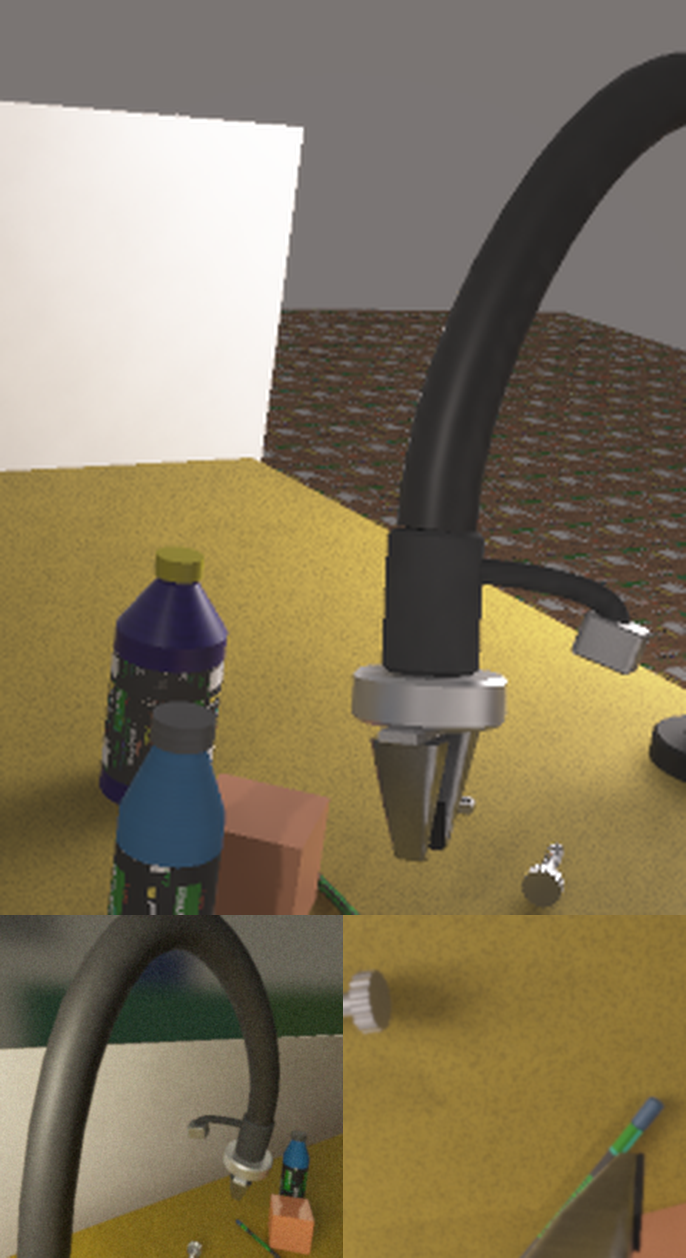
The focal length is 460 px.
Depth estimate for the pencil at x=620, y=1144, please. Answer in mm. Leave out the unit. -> 192
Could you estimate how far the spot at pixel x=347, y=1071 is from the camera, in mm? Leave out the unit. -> 200
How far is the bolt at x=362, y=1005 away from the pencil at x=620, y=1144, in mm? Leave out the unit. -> 119
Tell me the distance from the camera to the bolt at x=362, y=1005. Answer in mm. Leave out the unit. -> 165
